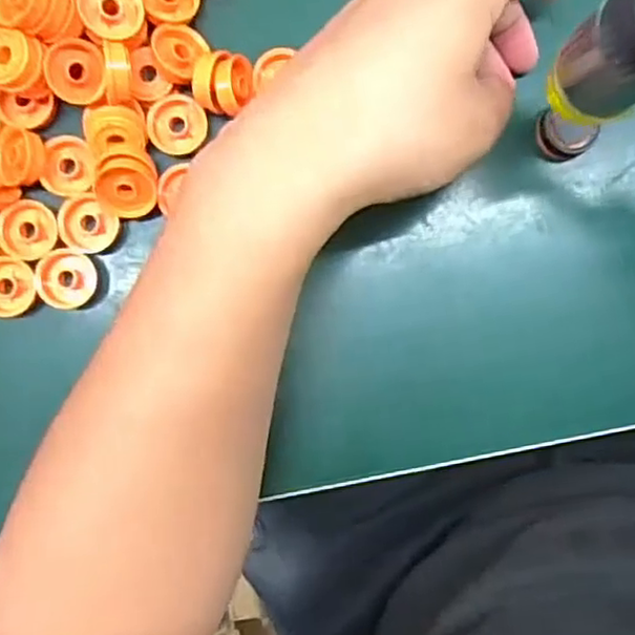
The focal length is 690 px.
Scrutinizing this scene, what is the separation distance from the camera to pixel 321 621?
0.447 metres

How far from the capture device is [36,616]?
0.250 meters

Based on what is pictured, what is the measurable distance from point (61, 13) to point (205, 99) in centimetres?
6.6

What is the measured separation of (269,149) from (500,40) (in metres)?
0.134

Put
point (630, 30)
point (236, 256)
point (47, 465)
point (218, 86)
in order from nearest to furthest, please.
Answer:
point (630, 30) → point (236, 256) → point (47, 465) → point (218, 86)

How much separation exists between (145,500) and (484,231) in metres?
0.183

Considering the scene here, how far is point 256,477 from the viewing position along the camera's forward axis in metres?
0.287

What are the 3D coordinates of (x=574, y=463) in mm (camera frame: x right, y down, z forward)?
(172, 97, 451)

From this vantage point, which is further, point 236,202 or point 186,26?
point 186,26

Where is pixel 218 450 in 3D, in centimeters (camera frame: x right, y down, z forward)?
(-3.6, 4.9, 25.6)

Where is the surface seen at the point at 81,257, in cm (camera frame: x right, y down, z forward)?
(-10.3, -2.6, 31.2)

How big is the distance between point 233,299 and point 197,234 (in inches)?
1.00

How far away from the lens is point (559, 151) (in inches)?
11.98

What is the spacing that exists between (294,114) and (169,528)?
152 mm

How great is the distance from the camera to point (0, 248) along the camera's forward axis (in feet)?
1.024

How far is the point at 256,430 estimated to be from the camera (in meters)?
0.279

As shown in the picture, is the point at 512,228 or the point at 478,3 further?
the point at 512,228

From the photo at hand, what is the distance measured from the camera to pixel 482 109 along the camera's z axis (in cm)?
23.7

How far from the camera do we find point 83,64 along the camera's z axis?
0.301 m

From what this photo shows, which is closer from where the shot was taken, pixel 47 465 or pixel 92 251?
pixel 47 465

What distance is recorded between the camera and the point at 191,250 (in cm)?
23.3

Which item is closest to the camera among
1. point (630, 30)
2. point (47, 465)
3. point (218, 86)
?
point (630, 30)

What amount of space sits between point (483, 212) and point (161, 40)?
15.9 cm
